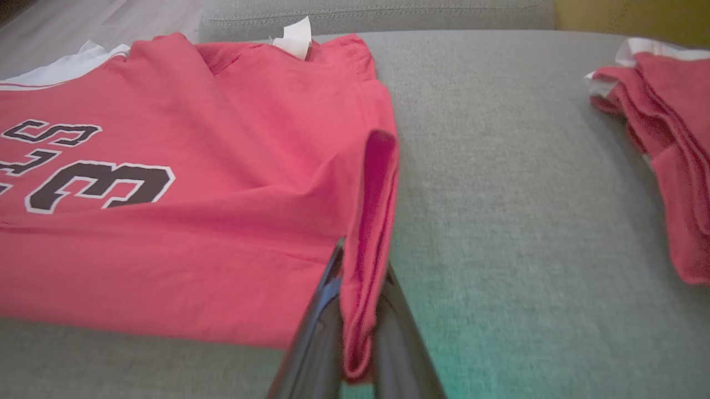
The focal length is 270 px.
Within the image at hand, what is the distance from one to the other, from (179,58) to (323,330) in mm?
230

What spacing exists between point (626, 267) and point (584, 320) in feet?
0.12

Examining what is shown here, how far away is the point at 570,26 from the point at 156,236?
22.33 inches

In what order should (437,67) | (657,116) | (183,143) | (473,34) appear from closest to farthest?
(657,116) → (183,143) → (437,67) → (473,34)

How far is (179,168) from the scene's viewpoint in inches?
6.03

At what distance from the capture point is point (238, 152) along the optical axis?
0.15 metres

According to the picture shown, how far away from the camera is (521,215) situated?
13.6cm

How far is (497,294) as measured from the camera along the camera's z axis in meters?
0.12

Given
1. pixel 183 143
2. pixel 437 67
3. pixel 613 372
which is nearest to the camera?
pixel 613 372

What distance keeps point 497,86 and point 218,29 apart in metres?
0.41

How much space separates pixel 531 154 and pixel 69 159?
0.28m

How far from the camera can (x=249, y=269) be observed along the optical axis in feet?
0.37

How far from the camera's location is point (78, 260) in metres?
0.11

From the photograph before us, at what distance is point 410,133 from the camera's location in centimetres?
16.8

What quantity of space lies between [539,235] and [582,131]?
90 mm

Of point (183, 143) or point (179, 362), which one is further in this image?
point (183, 143)

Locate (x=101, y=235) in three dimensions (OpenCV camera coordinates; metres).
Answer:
(-0.115, 0.006, 0.120)

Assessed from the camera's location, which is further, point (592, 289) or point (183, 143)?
point (183, 143)

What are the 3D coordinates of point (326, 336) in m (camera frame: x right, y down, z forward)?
(-0.007, 0.027, 0.064)

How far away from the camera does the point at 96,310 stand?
4.12 inches

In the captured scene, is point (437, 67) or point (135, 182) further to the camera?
point (437, 67)

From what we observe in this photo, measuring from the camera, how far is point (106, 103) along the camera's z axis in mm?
194

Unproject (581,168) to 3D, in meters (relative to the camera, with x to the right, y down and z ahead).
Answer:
(0.128, -0.030, 0.151)
